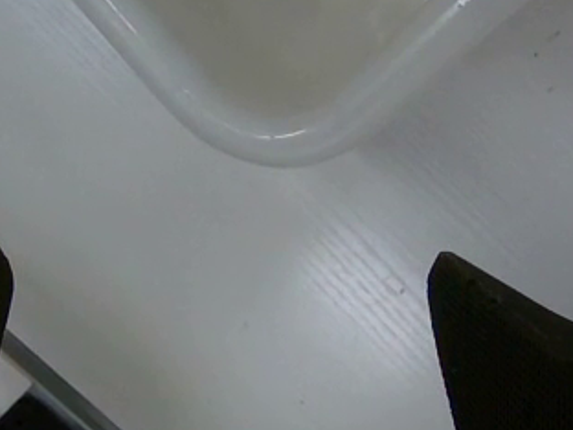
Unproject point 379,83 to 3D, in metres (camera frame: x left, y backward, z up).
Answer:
(-0.026, -0.202, 0.037)

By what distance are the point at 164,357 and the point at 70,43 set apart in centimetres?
18.5

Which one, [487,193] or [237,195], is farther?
[237,195]

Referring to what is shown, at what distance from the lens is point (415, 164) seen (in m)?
0.346

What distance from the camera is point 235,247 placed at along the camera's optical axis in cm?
38.2

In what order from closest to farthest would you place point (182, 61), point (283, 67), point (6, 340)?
point (182, 61)
point (283, 67)
point (6, 340)

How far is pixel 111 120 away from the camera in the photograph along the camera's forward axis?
367 millimetres

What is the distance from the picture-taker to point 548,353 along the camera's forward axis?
9.3 cm

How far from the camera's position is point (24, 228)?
0.404 meters

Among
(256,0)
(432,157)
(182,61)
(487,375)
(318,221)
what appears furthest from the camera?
(318,221)

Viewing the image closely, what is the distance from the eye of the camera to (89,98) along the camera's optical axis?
0.364 meters

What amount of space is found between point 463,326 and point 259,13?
0.214 metres

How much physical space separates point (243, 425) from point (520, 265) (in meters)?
0.184

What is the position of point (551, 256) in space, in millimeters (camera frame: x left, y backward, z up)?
(-126, -351, -19)

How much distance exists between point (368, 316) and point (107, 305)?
14.8cm

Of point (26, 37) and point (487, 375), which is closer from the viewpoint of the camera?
point (487, 375)

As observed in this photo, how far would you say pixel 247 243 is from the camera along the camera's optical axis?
0.380m

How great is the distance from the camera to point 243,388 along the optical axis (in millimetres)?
416

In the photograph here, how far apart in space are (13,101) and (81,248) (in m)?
0.089

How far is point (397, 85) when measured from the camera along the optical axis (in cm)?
20.2

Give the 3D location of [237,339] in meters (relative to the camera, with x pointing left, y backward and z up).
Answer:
(0.028, -0.404, -0.068)

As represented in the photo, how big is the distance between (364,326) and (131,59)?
216 mm

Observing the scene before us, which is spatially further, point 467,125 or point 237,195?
point 237,195
